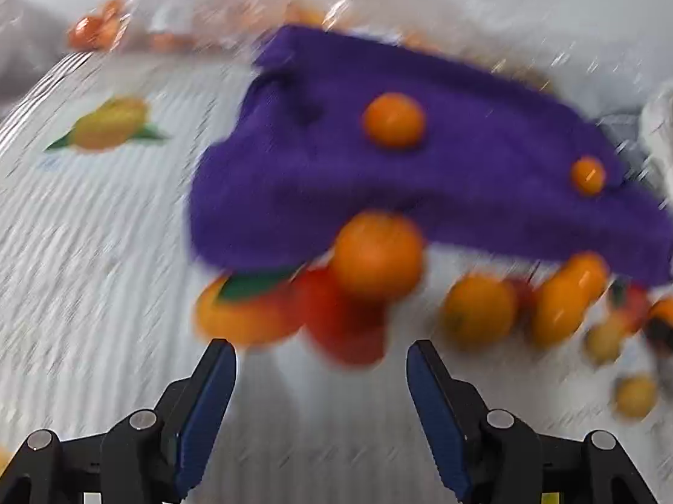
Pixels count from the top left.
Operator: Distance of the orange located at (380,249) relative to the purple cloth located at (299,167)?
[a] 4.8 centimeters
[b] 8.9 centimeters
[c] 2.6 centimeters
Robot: a
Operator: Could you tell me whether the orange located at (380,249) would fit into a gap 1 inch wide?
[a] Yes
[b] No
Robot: b
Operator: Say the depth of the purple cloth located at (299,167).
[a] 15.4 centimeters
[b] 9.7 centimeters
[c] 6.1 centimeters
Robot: a
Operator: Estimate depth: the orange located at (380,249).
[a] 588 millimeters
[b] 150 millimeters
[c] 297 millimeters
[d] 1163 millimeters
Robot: b
